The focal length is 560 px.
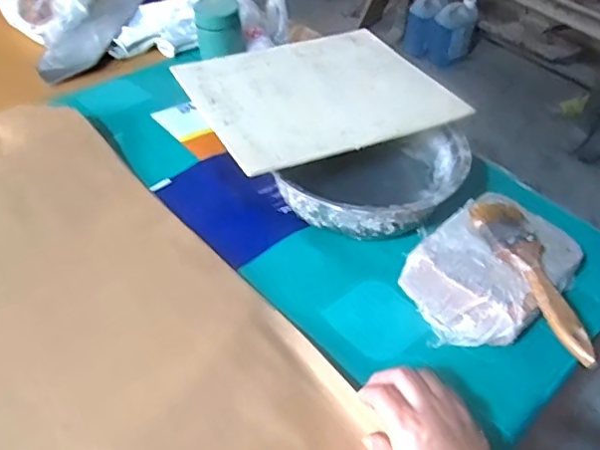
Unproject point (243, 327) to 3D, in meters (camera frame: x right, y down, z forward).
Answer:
(-0.051, 0.092, 0.507)

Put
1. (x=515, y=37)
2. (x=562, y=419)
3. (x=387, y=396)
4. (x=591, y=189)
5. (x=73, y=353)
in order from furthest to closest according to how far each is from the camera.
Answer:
(x=515, y=37) → (x=591, y=189) → (x=562, y=419) → (x=73, y=353) → (x=387, y=396)

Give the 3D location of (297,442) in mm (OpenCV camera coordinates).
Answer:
(-2, 170, 440)

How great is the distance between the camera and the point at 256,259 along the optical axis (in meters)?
0.58

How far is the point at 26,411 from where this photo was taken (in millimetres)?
445

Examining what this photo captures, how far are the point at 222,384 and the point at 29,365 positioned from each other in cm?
16.2

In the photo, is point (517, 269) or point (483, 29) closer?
point (517, 269)

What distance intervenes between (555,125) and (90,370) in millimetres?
1825

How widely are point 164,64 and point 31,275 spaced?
42.3 centimetres

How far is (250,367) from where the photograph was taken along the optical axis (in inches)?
18.85

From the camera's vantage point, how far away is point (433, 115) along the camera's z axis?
61.8 cm

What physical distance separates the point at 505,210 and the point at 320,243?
0.617ft

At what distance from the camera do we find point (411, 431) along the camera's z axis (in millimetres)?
377

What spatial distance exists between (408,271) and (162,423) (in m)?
0.25

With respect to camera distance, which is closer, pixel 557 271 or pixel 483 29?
pixel 557 271

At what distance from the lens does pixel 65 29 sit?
34.15 inches

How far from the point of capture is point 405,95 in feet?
2.14

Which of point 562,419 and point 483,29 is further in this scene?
point 483,29

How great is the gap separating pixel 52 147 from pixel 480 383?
0.51 m

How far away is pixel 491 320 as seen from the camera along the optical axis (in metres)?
0.48

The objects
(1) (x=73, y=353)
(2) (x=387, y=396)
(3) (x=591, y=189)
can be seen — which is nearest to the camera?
(2) (x=387, y=396)

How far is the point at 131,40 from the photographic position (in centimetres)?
84.6

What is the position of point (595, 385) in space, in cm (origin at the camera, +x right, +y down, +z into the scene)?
(61.8, 33.6, 116.1)
